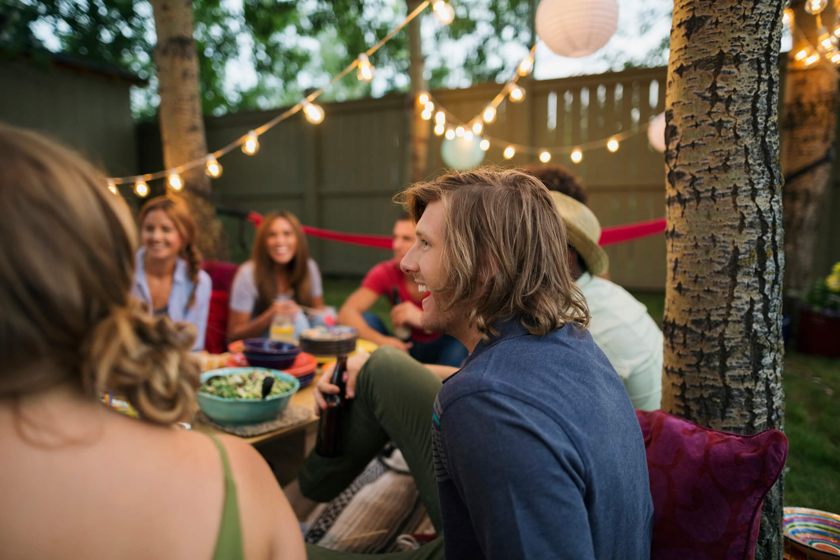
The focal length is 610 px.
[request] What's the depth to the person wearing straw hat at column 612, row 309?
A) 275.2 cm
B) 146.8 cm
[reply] B) 146.8 cm
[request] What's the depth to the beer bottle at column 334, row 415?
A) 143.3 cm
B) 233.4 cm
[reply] A) 143.3 cm
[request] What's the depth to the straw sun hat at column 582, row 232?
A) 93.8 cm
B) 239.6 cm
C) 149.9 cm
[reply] C) 149.9 cm
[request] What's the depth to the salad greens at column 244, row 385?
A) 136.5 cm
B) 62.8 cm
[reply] A) 136.5 cm
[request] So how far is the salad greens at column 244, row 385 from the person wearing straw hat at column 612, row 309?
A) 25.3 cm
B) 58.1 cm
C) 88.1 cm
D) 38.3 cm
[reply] C) 88.1 cm
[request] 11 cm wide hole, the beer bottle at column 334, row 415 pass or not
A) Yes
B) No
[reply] A) Yes
